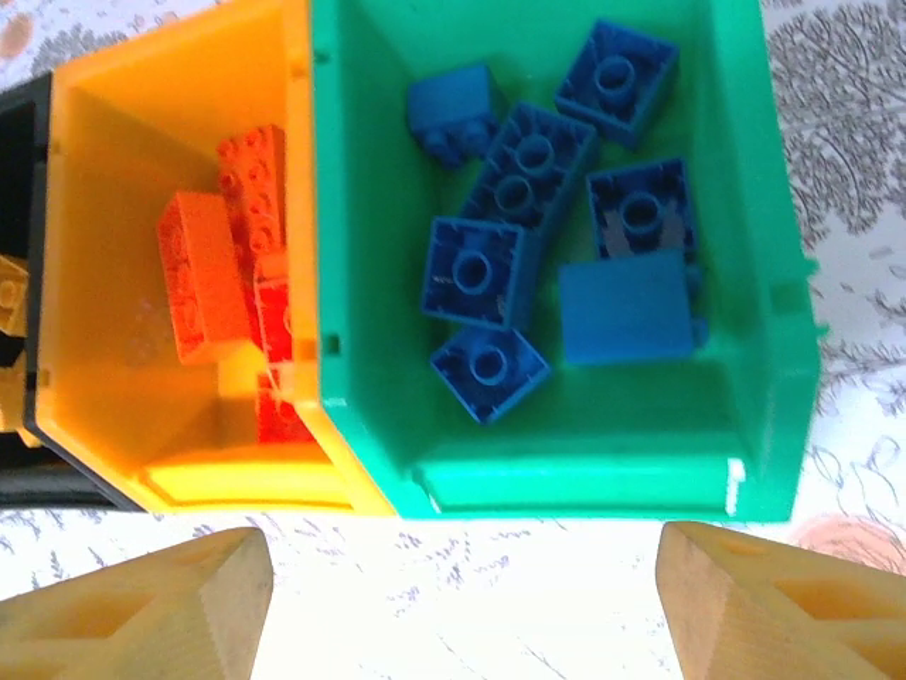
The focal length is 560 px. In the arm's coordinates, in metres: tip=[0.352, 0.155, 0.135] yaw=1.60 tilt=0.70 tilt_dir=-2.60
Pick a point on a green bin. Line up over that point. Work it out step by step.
Green bin: at (566, 489)
Going straight down, the gripper lands at: (562, 494)
Offset right in the picture ≈ 0.002 m
Offset up in the picture ≈ 0.002 m
Picture right, in the arm's axes = (cos(yaw), sin(yaw)) = (cos(1.60), sin(1.60)) = (-0.029, 1.000)
Picture up, in the arm's axes = (-sin(yaw), cos(yaw)) = (-1.000, -0.029)
Move = offset right * picture right + offset up * picture up = 0.002 * (-0.029, 1.000) + 0.002 * (-1.000, -0.029) = (-0.002, 0.002) m
New position = tip + move = (0.352, 0.155) + (-0.002, 0.002) = (0.350, 0.157) m
Distance to move = sqrt((-0.002)^2 + 0.002^2) = 0.003 m
Lined up before the move (within 0.02 m)? 0.003 < 0.02, so yes
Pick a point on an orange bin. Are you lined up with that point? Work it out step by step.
Orange bin: at (143, 106)
Going straight down, the gripper lands at: (562, 494)
Offset right in the picture ≈ -0.160 m
Offset up in the picture ≈ 0.154 m
Picture right, in the arm's axes = (cos(yaw), sin(yaw)) = (cos(1.60), sin(1.60)) = (-0.029, 1.000)
Picture up, in the arm's axes = (-sin(yaw), cos(yaw)) = (-1.000, -0.029)
Move = offset right * picture right + offset up * picture up = -0.160 * (-0.029, 1.000) + 0.154 * (-1.000, -0.029) = (-0.149, -0.164) m
New position = tip + move = (0.352, 0.155) + (-0.149, -0.164) = (0.203, -0.009) m
Distance to move = sqrt((-0.149)^2 + (-0.164)^2) = 0.222 m
Lined up (within 0.02 m)? 0.222 >= 0.02, so no
